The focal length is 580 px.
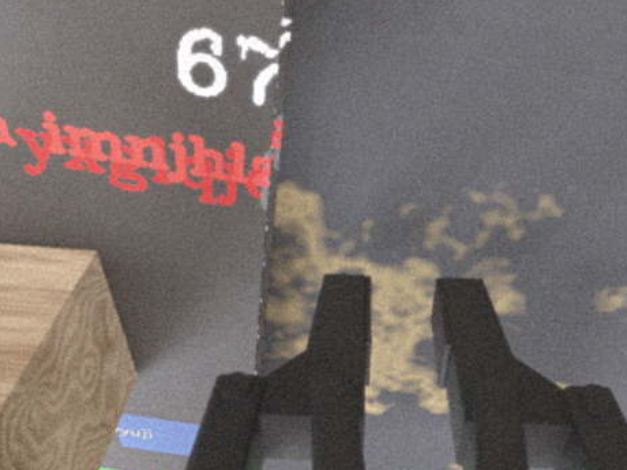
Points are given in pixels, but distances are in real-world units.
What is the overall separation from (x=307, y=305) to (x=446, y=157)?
0.171 feet

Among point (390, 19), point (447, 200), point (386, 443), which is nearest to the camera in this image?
point (390, 19)

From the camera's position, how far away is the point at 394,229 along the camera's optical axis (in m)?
0.123

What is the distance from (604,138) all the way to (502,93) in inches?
0.84

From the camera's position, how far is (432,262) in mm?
127

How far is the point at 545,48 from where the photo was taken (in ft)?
0.309

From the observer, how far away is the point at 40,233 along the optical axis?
4.56 inches

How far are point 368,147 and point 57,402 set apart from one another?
7.3 cm

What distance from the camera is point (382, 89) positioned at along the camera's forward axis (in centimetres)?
10.3

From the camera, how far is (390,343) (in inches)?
5.76

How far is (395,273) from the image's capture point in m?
0.131

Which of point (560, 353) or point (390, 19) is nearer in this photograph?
point (390, 19)

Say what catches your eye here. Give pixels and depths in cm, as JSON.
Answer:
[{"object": "block", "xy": [12, 361], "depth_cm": 9.6}, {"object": "book", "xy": [116, 164], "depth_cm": 10.3}]

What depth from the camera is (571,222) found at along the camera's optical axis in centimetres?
11.6

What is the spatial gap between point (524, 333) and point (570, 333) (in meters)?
0.011

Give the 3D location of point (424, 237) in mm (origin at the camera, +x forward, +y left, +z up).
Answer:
(123, -24, -1)

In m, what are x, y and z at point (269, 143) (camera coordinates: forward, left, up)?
(0.096, 0.007, 0.015)

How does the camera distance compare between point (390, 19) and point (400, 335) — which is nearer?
point (390, 19)
